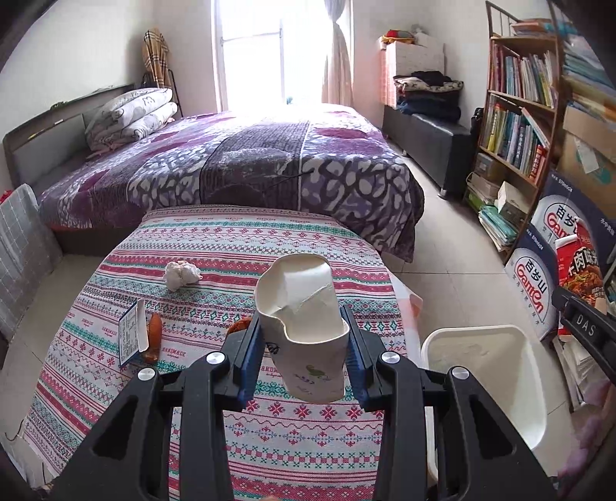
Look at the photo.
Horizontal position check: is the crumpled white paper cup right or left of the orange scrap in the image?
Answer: right
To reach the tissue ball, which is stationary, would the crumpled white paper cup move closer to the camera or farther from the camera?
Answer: farther
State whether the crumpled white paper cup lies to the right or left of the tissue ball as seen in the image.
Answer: right
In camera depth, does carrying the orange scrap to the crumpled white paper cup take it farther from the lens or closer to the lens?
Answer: closer
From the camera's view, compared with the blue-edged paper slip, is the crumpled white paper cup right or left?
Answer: right
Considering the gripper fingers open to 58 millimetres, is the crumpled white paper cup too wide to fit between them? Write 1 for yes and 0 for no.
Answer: 0
